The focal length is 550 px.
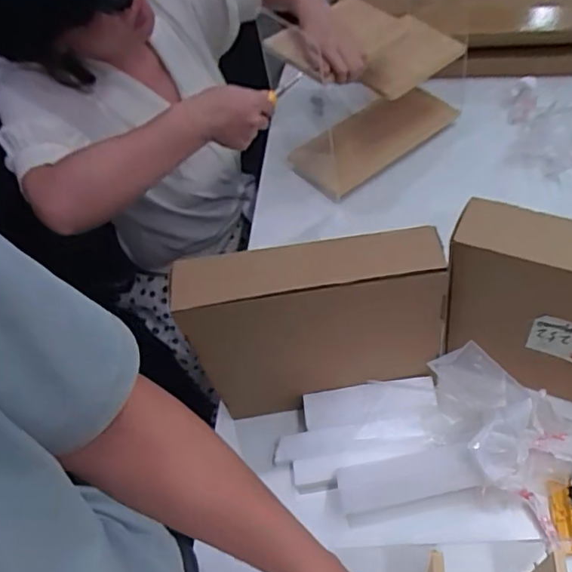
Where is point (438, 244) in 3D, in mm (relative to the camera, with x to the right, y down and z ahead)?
(184, -48, 653)

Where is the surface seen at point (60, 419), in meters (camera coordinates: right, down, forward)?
(-0.125, 0.080, 0.337)

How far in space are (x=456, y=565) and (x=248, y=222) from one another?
879mm

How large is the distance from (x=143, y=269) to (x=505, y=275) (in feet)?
2.819

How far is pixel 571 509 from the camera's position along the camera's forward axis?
63.4 cm

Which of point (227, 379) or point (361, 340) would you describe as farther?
point (227, 379)

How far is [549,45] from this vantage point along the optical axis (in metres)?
1.174

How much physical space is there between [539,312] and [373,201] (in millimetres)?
523

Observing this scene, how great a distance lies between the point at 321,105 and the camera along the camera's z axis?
128.8 centimetres

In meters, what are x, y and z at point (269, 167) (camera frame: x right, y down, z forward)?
(-0.018, -0.236, 1.262)

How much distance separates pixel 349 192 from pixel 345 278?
1.758 ft

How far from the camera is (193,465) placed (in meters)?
0.417

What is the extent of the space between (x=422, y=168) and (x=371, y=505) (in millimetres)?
689

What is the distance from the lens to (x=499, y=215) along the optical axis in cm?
65.7

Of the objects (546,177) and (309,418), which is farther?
(546,177)

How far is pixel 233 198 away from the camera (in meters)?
1.271

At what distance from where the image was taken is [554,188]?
1.040 m

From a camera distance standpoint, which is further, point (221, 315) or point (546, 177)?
point (546, 177)

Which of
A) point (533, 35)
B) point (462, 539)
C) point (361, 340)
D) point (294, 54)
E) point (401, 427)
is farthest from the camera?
point (533, 35)

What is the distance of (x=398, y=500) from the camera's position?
2.285ft

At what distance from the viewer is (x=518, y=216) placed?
64.7 cm

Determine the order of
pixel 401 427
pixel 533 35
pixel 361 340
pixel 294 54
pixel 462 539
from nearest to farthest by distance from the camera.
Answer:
pixel 462 539, pixel 401 427, pixel 361 340, pixel 294 54, pixel 533 35

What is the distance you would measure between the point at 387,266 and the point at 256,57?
2.211ft
